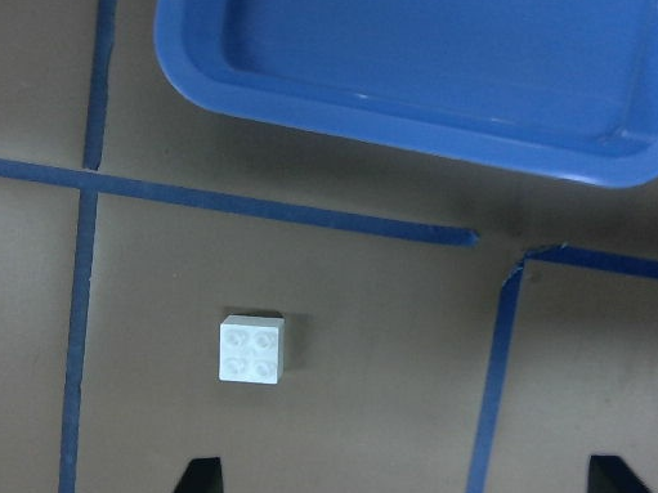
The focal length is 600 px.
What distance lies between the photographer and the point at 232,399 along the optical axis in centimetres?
35.3

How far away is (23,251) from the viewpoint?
0.35m

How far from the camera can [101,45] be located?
0.33 meters

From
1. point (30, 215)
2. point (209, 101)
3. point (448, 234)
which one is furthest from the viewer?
point (30, 215)

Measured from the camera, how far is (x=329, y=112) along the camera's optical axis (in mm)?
289

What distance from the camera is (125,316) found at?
0.35m

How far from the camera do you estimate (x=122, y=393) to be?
0.36 m

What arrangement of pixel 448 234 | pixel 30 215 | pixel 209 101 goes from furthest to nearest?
pixel 30 215, pixel 448 234, pixel 209 101

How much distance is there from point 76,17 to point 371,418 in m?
0.28

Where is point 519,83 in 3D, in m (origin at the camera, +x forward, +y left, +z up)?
(0.309, -0.100, 0.086)

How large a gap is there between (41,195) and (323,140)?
0.534 ft

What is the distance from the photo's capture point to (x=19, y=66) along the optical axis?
0.34 m

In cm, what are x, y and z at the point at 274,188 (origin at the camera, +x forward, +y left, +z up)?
(33.1, 3.0, 3.2)

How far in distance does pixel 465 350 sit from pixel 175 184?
187 mm

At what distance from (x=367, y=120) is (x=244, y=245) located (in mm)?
103

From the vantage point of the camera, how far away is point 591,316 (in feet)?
1.06

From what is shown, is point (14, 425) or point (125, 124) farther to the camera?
point (14, 425)

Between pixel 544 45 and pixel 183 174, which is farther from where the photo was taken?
pixel 183 174

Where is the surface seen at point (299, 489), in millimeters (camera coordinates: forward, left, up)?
(357, 18, -145)

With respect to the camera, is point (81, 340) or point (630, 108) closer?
point (630, 108)

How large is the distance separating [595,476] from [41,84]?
33.0cm

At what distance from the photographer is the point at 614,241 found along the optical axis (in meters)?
0.32

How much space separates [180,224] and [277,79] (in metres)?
0.10
